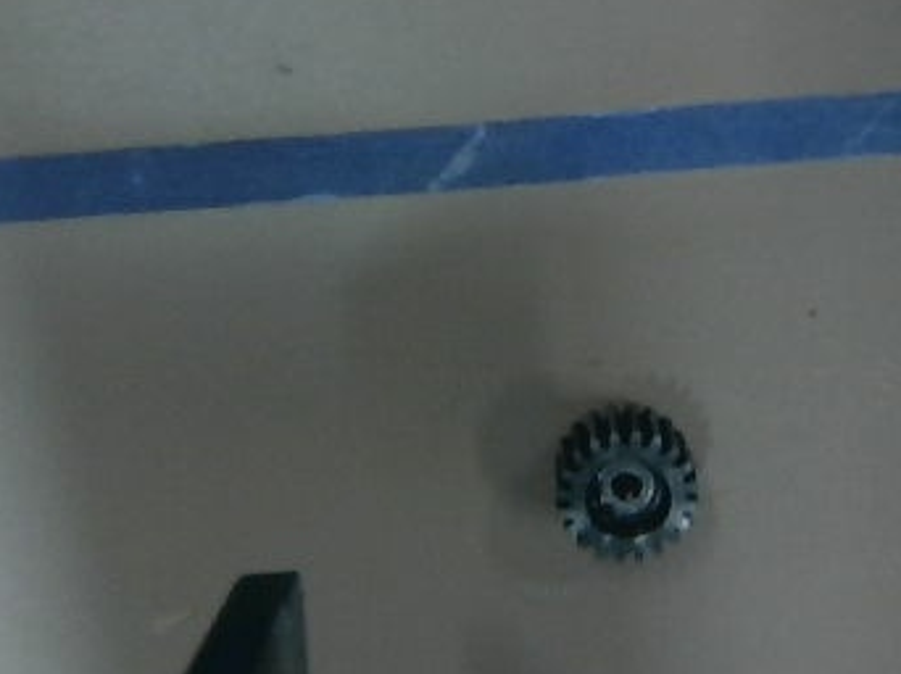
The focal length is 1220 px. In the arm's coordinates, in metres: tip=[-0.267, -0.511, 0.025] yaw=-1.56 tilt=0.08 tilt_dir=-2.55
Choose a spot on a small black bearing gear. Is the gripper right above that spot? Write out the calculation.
Small black bearing gear: at (628, 496)
Spot straight below the gripper: (646, 491)
Error right in the picture ≈ -0.002 m
Error up in the picture ≈ -0.001 m
Picture right, in the arm's axes = (cos(yaw), sin(yaw)) = (cos(-1.56), sin(-1.56)) = (0.011, -1.000)
Picture up, in the arm's axes = (-sin(yaw), cos(yaw)) = (1.000, 0.011)
Move = error right * picture right + error up * picture up = -0.002 * (0.011, -1.000) + (-0.001) * (1.000, 0.011) = (-0.001, 0.002) m
New position = tip + move = (-0.267, -0.511) + (-0.001, 0.002) = (-0.268, -0.509) m
Distance to move = sqrt((-0.001)^2 + 0.002^2) = 0.002 m
Lined up (within 0.02 m)? 0.002 < 0.02, so yes
